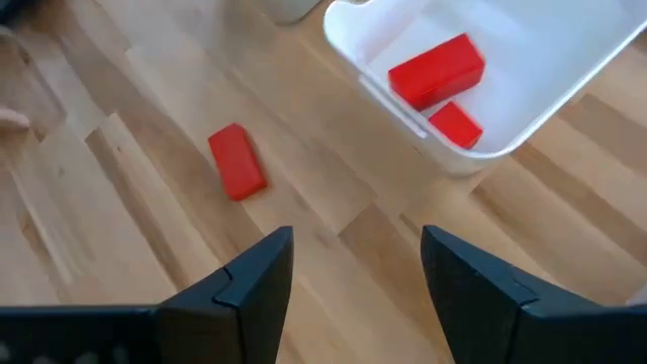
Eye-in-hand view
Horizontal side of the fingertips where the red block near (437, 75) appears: right
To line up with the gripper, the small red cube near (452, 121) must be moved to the left in this image.
